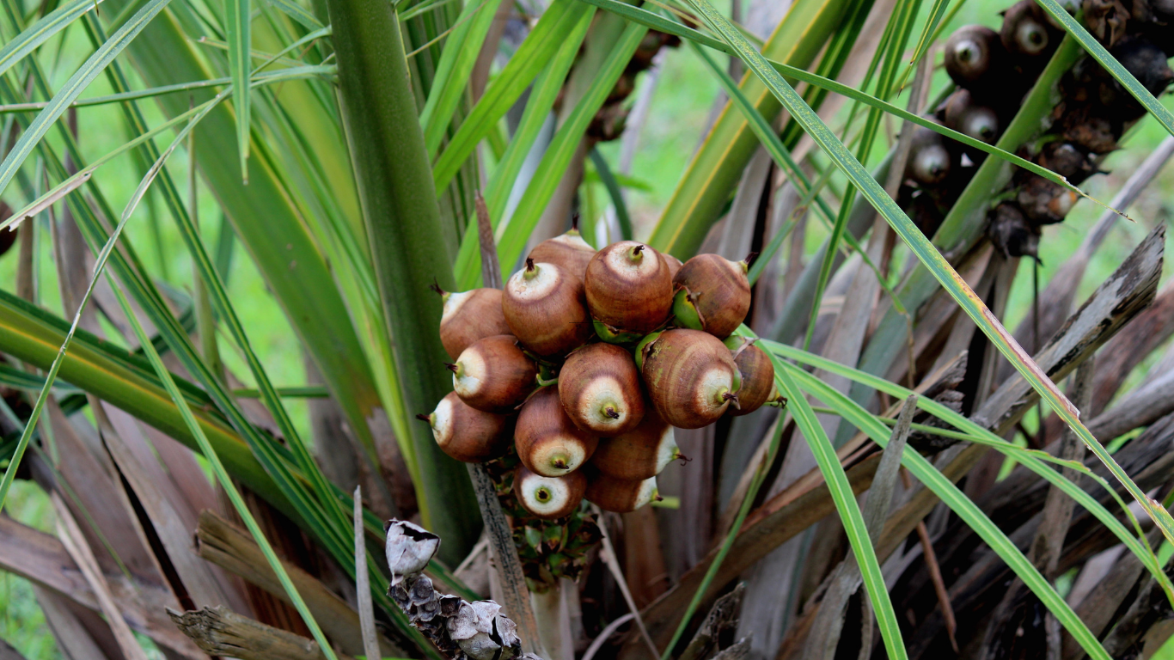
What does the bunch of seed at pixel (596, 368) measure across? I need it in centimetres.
The width of the bunch of seed at pixel (596, 368) is 14.9 cm.
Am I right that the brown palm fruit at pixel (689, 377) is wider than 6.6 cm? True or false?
False.
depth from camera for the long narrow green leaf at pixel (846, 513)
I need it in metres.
The range from the camera to the long narrow green leaf at pixel (846, 513) is 0.444 m.
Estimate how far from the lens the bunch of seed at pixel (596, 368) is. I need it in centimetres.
The depth of the bunch of seed at pixel (596, 368) is 41.4 cm.
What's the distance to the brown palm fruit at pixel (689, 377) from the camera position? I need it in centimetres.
The depth of the brown palm fruit at pixel (689, 377) is 40.2 cm.
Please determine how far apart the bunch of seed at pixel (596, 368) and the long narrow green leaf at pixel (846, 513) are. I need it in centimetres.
In the real scene, the bunch of seed at pixel (596, 368) and the long narrow green leaf at pixel (846, 513) are separated by 13.7 cm, point to point.
